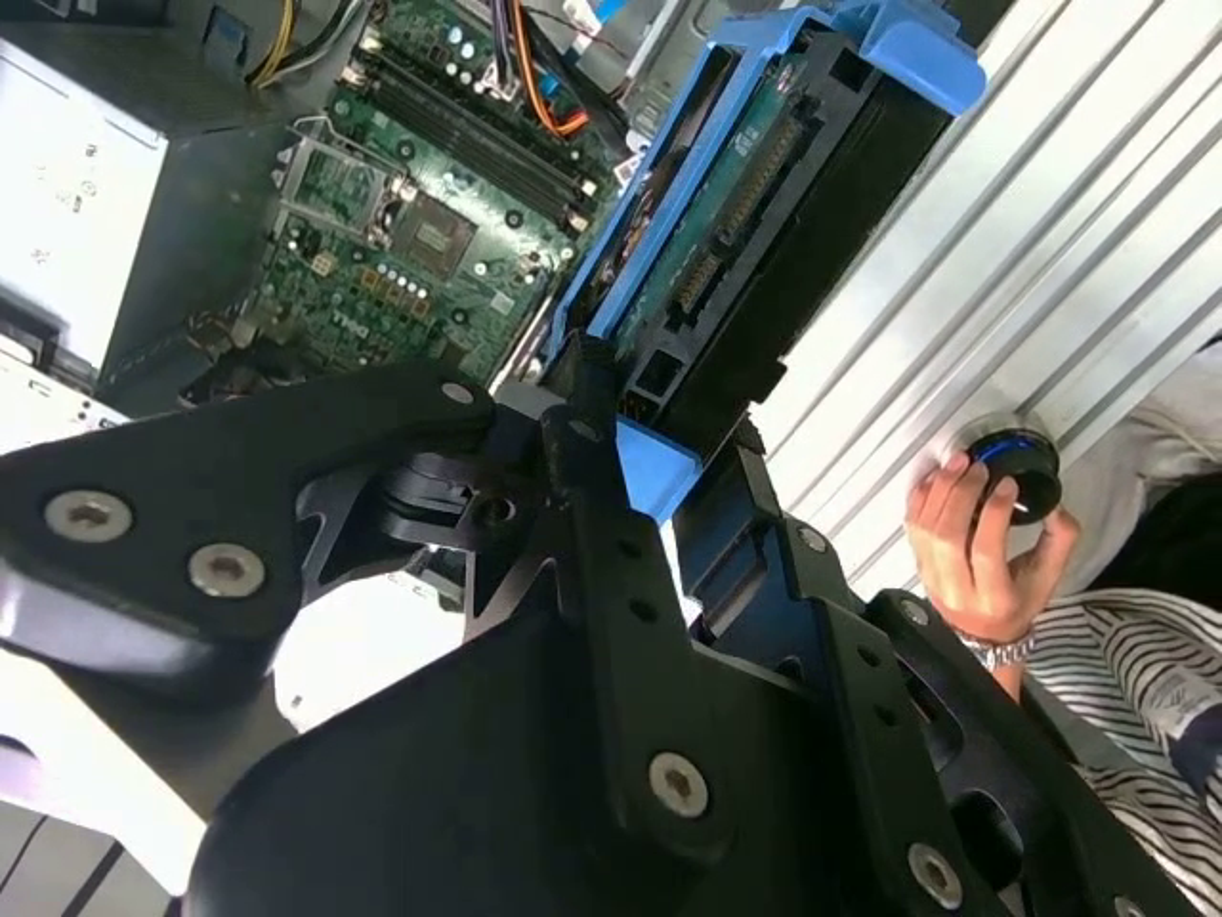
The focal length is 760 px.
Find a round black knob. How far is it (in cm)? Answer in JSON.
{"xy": [1016, 453], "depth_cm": 48.7}
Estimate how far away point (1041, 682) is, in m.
0.873
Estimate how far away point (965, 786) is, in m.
0.097
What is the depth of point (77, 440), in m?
0.071
